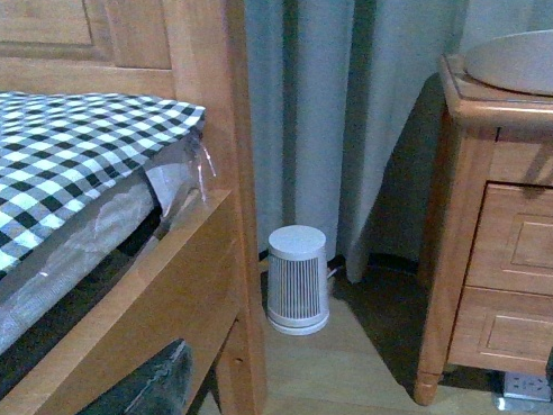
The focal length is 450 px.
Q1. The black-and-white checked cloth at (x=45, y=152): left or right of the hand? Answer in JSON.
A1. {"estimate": "left"}

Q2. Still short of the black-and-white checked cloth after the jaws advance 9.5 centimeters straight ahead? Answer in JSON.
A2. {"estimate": true}

